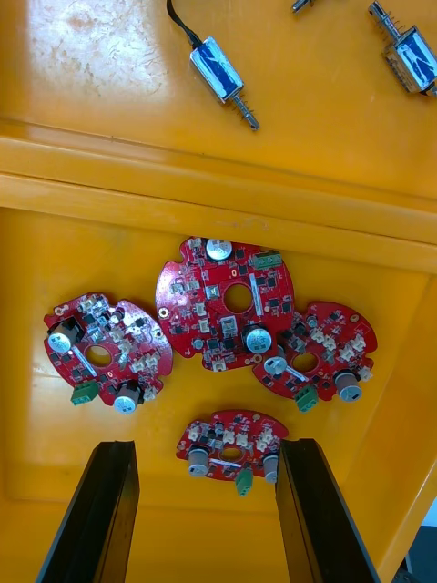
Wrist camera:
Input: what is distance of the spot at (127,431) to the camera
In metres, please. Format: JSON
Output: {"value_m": 0.292}
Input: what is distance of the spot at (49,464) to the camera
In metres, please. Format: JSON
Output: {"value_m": 0.302}
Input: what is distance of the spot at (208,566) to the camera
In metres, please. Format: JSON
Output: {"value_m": 0.299}
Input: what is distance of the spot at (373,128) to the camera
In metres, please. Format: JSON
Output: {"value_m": 0.219}
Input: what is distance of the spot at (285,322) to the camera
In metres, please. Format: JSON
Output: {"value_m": 0.240}
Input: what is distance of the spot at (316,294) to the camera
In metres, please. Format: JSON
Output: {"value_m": 0.255}
